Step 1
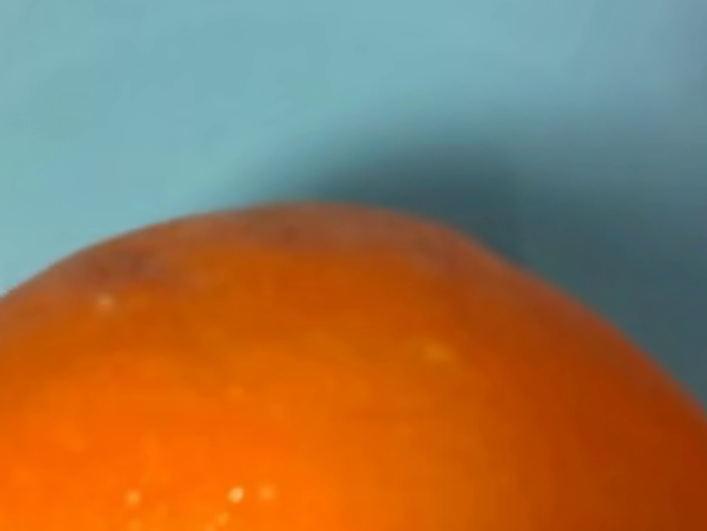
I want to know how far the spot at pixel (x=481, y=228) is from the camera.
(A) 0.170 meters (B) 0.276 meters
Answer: A
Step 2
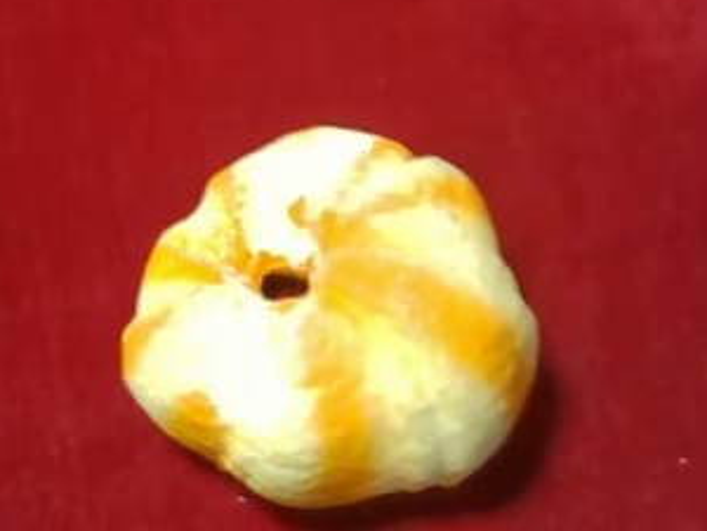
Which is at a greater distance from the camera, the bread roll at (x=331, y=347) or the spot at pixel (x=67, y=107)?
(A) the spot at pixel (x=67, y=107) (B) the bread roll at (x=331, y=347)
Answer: A
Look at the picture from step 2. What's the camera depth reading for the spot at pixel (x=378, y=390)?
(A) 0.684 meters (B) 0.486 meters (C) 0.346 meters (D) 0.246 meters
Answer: C
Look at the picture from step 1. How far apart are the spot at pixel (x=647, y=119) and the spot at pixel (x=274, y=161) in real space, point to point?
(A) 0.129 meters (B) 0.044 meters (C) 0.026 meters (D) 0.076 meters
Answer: B
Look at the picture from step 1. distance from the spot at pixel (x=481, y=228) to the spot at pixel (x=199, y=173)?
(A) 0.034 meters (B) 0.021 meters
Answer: A
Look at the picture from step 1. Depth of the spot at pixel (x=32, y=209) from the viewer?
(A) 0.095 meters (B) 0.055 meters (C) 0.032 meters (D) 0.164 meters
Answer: D
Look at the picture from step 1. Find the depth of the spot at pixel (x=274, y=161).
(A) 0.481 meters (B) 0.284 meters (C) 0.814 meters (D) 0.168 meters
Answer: D
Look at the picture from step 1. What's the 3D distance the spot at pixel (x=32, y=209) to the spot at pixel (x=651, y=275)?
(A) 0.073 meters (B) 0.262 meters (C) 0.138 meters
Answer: A
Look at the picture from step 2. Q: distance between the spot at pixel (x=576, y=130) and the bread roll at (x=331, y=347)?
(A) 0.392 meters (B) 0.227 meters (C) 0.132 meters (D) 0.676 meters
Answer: C
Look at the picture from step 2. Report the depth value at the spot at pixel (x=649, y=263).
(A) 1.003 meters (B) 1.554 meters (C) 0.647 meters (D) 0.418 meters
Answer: D
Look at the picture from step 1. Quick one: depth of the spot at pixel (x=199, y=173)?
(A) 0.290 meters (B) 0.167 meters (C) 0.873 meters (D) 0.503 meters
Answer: B
